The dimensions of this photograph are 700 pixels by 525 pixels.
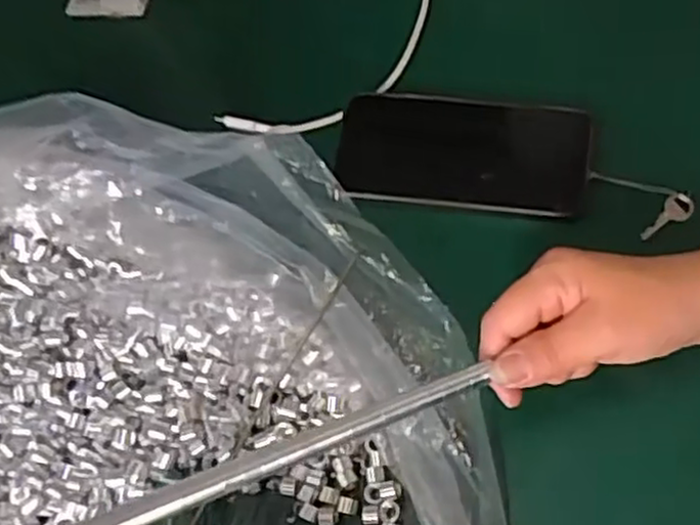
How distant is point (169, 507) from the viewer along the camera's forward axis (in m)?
0.288

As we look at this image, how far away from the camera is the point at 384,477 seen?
39.8 cm

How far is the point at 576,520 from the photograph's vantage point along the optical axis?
14.40 inches

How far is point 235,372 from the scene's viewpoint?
44.2 cm

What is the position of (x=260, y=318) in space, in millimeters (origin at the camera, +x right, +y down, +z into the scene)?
(-48, 36, 451)

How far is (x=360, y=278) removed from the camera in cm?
45.1

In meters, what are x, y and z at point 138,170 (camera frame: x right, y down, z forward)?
(-0.113, -0.047, 0.467)

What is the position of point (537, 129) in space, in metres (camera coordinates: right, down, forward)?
(0.122, -0.082, 0.472)

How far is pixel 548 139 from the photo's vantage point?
0.467 meters

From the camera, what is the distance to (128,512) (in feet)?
0.933

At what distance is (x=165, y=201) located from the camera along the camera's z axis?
0.476m

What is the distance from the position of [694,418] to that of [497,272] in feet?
0.547

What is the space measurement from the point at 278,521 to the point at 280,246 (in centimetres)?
15.8

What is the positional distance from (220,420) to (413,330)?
0.400 feet

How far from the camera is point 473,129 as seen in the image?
0.481 m
